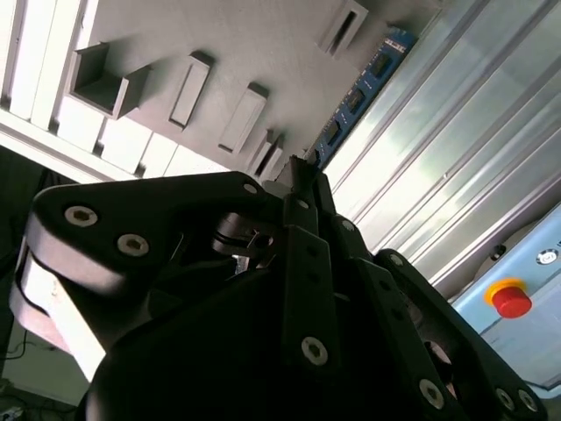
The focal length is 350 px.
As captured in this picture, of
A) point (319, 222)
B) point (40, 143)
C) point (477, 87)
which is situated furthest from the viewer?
point (40, 143)

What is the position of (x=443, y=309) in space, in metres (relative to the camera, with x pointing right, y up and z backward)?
(0.051, -0.031, -0.107)

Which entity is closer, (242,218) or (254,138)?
(242,218)

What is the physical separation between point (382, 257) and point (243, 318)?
0.068m

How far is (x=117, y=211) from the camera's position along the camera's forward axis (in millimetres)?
81

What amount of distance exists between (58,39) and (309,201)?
255mm

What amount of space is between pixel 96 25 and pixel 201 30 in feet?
0.252

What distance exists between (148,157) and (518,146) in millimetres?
321

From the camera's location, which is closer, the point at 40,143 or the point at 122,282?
the point at 122,282

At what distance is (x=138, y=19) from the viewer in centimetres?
24.6

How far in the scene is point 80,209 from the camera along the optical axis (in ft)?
0.252

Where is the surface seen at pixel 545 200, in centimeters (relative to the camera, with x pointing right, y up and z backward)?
(24.5, 0.7, -31.6)

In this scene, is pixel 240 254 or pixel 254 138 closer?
pixel 240 254

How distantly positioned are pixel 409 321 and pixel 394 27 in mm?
227

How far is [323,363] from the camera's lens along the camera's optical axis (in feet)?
0.216

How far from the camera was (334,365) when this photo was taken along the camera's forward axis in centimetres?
6.7

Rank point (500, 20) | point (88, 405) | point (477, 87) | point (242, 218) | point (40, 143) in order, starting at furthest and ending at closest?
point (40, 143)
point (477, 87)
point (500, 20)
point (242, 218)
point (88, 405)

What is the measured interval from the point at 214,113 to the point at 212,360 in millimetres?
245

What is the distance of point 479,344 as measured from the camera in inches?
3.83

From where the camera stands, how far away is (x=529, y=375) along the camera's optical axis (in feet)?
1.342

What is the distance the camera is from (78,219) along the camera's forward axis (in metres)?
0.074

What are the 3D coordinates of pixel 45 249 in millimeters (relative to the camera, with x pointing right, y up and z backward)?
(-49, -9, -71)

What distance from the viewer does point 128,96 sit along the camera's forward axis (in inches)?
9.69
